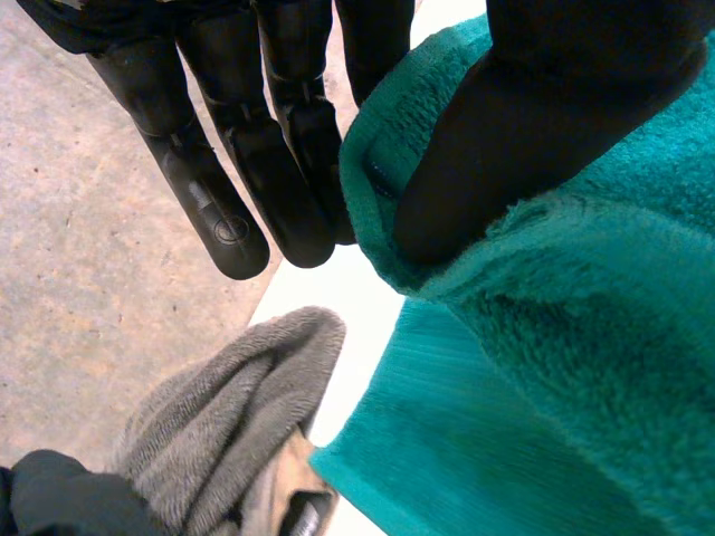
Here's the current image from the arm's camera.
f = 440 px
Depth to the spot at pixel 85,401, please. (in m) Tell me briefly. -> It's roughly 0.534 m from the lens.
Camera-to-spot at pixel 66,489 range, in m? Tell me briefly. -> The depth is 0.258 m.
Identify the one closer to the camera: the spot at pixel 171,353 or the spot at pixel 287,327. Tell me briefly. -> The spot at pixel 287,327.
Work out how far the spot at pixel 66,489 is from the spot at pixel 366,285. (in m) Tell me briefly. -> roughly 0.242 m
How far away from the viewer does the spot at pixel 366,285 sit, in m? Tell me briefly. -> It's roughly 0.367 m from the lens.
